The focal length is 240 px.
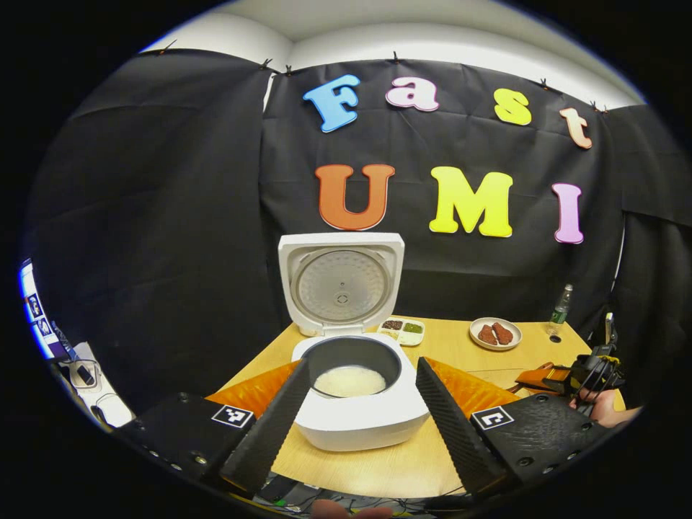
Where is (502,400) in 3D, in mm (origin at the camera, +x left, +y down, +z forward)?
(-69, 74, 68)

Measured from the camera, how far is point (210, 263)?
27.54 inches

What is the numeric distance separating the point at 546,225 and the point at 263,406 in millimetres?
1005

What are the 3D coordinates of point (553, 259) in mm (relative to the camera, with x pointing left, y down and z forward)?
(-816, -7, 636)

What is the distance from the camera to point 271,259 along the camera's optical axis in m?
0.949

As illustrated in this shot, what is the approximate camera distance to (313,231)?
0.905 meters

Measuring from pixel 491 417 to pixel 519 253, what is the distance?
89.2cm

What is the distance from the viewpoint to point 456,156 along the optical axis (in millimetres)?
715

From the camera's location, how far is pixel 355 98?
0.740 metres

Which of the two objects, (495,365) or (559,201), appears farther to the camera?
(559,201)

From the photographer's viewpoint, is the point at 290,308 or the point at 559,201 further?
the point at 559,201

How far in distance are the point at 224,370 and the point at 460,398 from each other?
95.3cm

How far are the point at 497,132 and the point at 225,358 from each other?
147.1cm

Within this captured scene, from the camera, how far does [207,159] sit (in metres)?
0.608

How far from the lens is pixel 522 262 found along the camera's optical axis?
0.699m

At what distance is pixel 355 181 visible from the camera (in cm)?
83.9

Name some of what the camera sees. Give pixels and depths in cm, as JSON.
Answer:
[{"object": "dark inner pot", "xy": [347, 358], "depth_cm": 46.0}, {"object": "white rice cooker", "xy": [352, 404], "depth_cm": 24.6}]

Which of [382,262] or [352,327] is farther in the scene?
[352,327]
